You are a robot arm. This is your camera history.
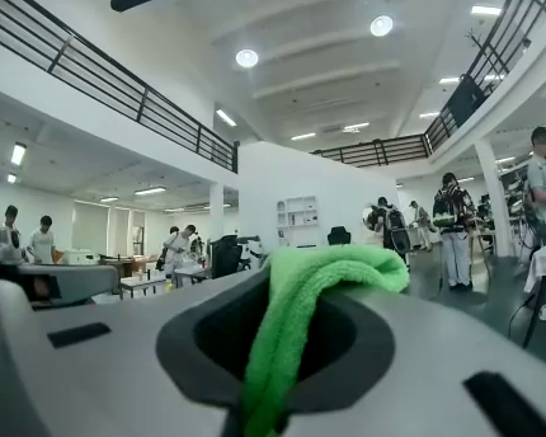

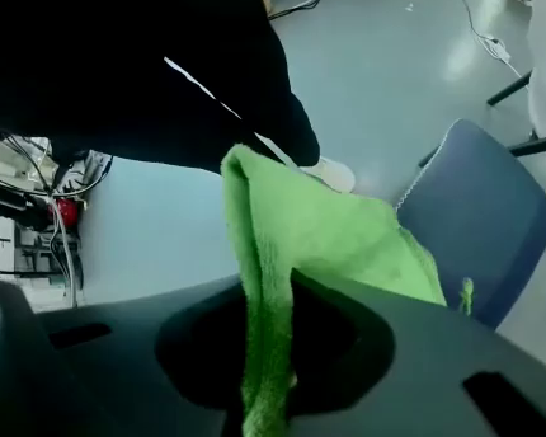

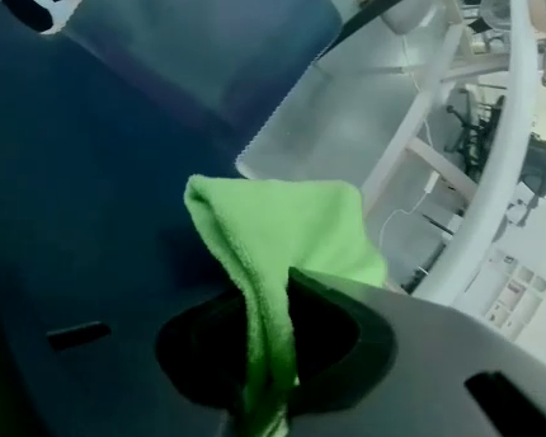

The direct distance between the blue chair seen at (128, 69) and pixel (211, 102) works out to 0.4 ft.
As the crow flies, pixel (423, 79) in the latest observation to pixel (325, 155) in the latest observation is 3.1 ft.
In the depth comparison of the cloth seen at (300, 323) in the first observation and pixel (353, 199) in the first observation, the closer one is the cloth seen at (300, 323) in the first observation.
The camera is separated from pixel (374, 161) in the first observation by 15.5 ft.
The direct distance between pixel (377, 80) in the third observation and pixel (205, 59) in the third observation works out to 3.2 ft.
